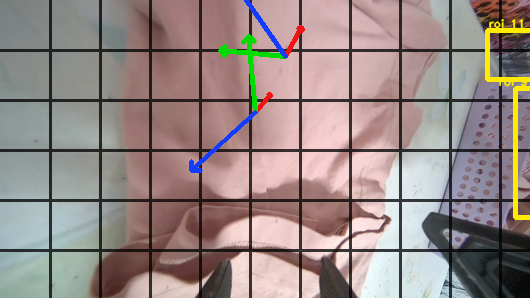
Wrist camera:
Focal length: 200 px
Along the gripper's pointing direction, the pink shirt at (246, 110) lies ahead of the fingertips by 4.6 centimeters.
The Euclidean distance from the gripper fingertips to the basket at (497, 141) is 43.4 centimeters.
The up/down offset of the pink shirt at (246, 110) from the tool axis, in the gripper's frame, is 6.1 centimeters up.
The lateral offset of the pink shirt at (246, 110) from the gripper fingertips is 1.5 centimeters to the left.
